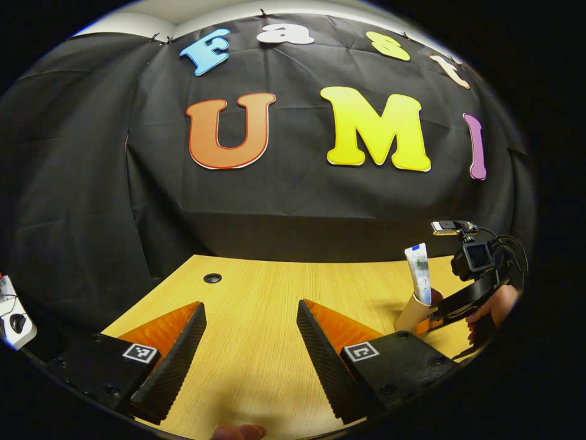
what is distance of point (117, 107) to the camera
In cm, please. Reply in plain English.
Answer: Roughly 33.4 cm.
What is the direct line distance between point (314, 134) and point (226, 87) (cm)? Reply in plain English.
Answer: Close to 36.6 cm.
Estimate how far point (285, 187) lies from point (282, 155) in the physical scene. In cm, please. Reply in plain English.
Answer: They're about 11.0 cm apart.
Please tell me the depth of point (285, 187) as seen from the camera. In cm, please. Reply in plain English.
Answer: I'd estimate 54.8 cm.
